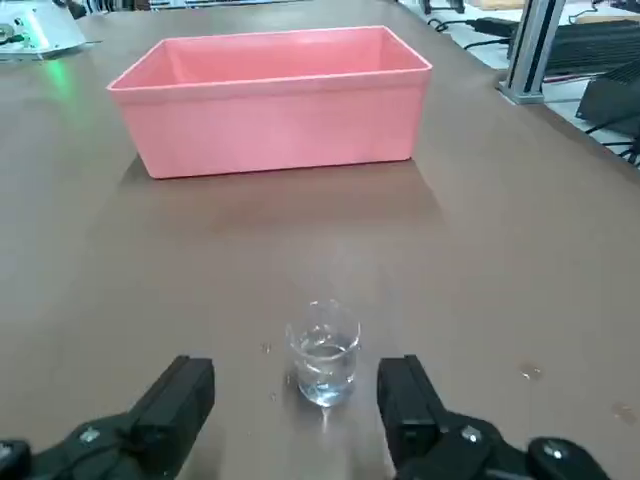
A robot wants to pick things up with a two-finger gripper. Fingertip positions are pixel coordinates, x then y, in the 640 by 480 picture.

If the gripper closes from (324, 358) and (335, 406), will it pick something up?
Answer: Yes

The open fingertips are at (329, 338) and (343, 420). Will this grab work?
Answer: Yes

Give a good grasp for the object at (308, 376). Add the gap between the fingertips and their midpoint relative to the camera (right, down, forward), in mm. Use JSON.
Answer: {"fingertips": [[278, 380], [375, 366]], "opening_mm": 57, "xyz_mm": [3, 76, 227]}

